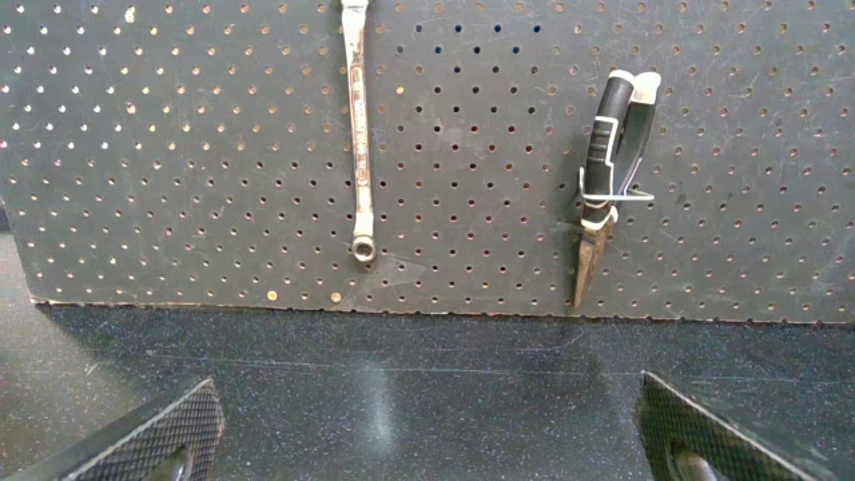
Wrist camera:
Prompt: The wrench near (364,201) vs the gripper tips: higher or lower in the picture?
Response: Higher.

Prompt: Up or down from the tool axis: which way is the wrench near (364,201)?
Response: Down.

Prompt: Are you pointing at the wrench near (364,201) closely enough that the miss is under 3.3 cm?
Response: No.

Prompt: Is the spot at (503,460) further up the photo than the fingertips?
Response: No.

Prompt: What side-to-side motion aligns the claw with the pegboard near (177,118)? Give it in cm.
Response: Left by 19 cm.

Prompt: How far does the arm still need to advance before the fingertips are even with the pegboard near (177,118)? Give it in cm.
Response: Approx. 24 cm.

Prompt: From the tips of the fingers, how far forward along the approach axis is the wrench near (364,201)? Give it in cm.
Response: Approx. 23 cm.

